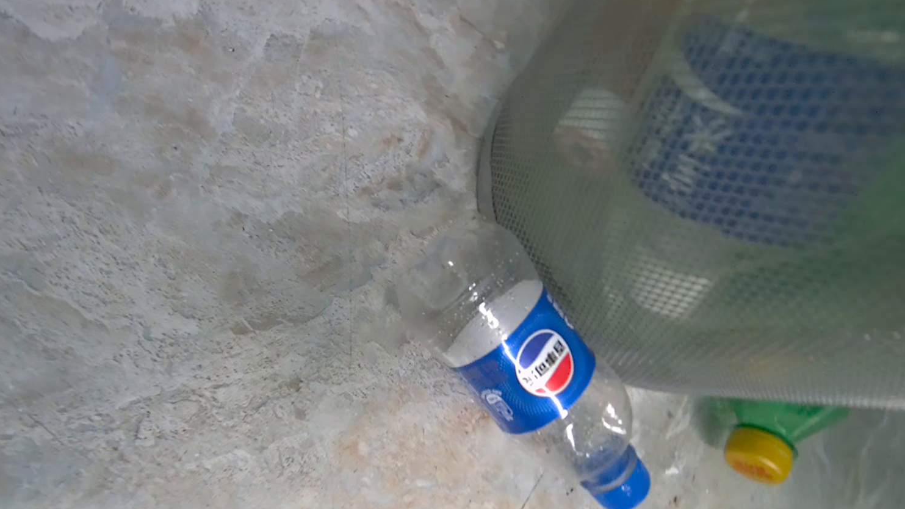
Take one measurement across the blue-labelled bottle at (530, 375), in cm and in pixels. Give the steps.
True span ~ 5.1 cm
Opposite edges: (486, 408), (582, 339)
Span in the image = sqrt((582 - 486)**2 + (408 - 339)**2) = 118 px
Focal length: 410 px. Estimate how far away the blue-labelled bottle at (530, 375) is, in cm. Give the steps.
Distance = focal length * true span / span in the image = 410 * 5.1 / 118 = 17.7 cm
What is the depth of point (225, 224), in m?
0.195
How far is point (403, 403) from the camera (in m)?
0.210
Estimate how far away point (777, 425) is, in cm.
24.1
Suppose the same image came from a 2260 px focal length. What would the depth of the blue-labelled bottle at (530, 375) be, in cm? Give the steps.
Distance = focal length * true span / span in the image = 2260 * 5.1 / 118 = 97.7 cm
